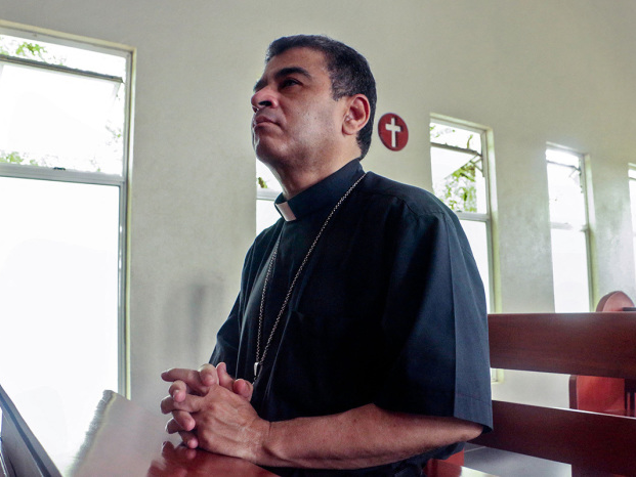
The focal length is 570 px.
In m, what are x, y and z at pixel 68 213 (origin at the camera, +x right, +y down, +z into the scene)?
(-1.48, -0.15, 3.35)

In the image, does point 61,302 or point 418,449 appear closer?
point 418,449

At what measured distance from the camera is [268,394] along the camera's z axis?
1146mm

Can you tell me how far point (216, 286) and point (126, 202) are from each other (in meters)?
0.76

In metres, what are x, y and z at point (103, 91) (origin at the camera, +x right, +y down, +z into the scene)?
(-1.32, -0.91, 3.51)

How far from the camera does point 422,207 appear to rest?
3.60 ft

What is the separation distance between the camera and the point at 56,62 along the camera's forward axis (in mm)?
3377

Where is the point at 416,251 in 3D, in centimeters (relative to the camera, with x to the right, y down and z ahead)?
(18, 2, 104)

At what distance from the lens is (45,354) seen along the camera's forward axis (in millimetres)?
3193

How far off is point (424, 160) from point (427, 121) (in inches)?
14.1

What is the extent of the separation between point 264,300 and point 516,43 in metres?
5.28

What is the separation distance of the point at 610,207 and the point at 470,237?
2273 millimetres

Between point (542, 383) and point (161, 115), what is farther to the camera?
point (542, 383)

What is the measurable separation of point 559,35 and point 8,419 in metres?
6.57

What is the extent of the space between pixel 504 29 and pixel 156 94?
3.76 metres

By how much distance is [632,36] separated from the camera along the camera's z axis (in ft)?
23.3

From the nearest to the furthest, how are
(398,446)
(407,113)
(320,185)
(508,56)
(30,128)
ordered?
(398,446) < (320,185) < (30,128) < (407,113) < (508,56)

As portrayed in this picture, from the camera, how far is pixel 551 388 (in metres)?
5.45

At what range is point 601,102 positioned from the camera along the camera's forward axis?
21.3ft

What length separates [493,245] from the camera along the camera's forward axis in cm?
530

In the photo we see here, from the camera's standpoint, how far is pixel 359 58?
1526 mm

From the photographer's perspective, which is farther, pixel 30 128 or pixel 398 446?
pixel 30 128

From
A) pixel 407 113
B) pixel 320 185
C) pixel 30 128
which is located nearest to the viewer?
pixel 320 185
